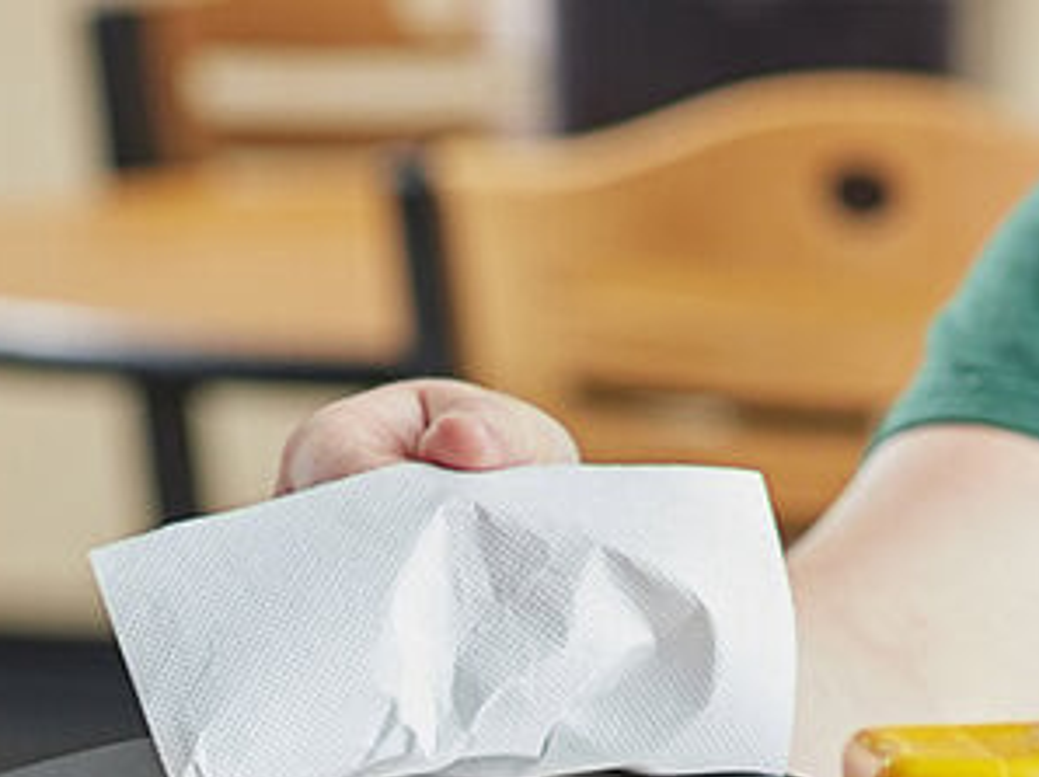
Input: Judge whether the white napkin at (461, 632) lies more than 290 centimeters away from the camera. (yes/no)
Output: no
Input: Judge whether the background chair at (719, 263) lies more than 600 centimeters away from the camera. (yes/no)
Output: no
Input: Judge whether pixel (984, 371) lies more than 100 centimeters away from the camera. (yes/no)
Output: yes
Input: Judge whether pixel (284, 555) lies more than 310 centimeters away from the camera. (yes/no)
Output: no
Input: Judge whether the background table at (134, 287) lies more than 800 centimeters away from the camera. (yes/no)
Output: no
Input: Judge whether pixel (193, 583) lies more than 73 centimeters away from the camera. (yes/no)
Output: yes
